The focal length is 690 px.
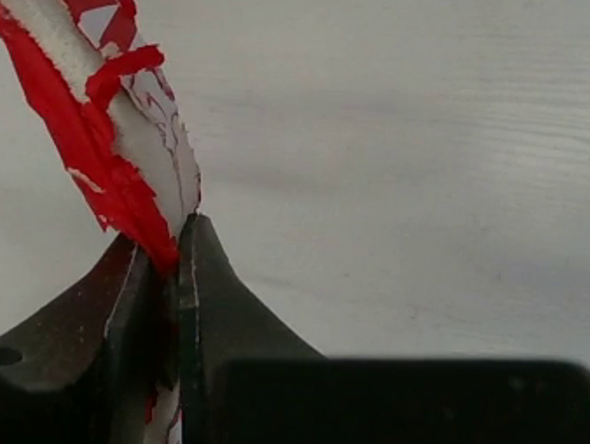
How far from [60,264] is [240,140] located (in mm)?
161

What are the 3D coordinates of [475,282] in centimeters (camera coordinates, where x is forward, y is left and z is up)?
(35.4, -8.7, -2.9)

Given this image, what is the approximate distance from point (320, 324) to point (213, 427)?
0.36 m

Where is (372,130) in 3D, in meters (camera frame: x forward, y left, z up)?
(0.369, -0.040, 0.049)

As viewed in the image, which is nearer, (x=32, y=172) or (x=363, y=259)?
(x=363, y=259)

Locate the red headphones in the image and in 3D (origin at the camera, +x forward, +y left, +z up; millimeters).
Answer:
(79,76), at (112, 37, 25)

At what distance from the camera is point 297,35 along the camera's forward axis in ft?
1.25

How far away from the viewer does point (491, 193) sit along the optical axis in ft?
1.14

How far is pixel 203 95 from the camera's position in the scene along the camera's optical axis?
0.41 metres

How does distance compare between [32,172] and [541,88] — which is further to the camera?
[32,172]

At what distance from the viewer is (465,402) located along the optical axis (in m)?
0.04

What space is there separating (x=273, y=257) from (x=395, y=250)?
7.0 centimetres

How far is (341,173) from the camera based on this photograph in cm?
37.7

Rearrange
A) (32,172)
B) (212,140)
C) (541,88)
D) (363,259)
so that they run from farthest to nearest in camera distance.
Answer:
(32,172)
(212,140)
(363,259)
(541,88)

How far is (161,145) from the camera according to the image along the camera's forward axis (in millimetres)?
123

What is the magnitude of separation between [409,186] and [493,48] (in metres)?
0.08

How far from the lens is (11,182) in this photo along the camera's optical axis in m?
0.47

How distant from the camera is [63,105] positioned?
0.11 meters
